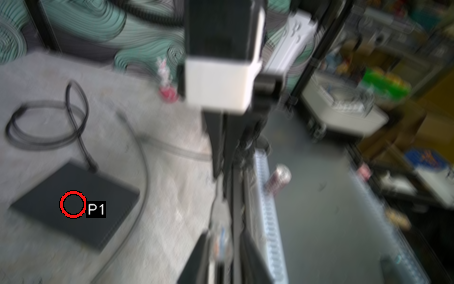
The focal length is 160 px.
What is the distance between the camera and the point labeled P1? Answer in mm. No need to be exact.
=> 279 mm
